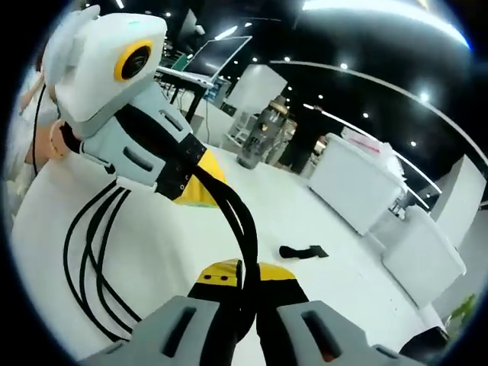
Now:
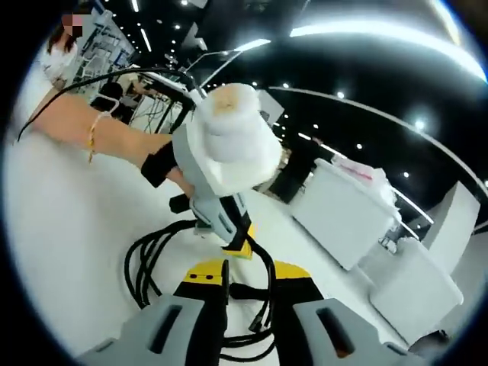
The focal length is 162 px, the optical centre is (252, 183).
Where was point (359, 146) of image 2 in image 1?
[365, 115]
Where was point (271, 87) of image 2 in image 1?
[272, 61]
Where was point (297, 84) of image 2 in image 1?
[299, 57]
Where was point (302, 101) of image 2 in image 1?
[305, 72]
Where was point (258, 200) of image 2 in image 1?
[276, 174]
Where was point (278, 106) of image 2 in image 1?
[281, 79]
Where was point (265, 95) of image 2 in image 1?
[267, 70]
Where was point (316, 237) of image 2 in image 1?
[331, 206]
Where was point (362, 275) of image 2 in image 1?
[375, 240]
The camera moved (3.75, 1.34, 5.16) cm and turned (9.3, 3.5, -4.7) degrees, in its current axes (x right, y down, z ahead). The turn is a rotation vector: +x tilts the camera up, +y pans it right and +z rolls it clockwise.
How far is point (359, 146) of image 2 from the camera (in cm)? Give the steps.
Match in image 1: (365, 115)
Lens distortion: too large to triangulate
Depth ≈ 364.4 cm
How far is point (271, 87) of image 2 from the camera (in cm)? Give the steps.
Match in image 1: (272, 61)
Lens distortion: too large to triangulate
Depth ≈ 409.7 cm
